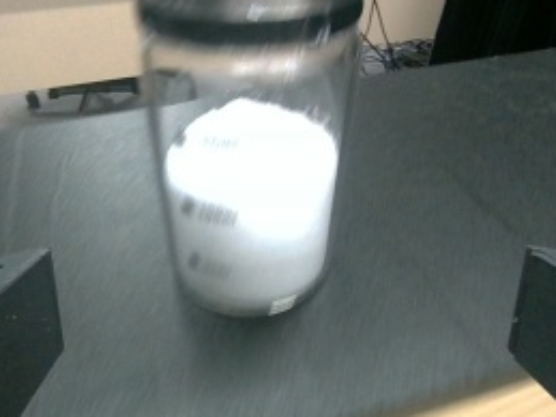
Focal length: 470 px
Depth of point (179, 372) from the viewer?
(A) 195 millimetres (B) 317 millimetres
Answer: (A) 195 millimetres
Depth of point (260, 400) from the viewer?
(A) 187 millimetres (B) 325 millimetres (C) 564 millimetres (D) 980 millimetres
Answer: (A) 187 millimetres
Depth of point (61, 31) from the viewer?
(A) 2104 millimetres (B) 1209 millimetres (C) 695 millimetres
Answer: (B) 1209 millimetres
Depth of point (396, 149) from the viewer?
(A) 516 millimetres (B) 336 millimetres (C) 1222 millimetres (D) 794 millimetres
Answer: (B) 336 millimetres
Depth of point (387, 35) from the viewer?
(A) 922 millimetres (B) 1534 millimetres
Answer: (B) 1534 millimetres
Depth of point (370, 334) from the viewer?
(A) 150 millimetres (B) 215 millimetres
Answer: (B) 215 millimetres
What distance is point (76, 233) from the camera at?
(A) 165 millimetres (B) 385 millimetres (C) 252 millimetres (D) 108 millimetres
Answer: (C) 252 millimetres
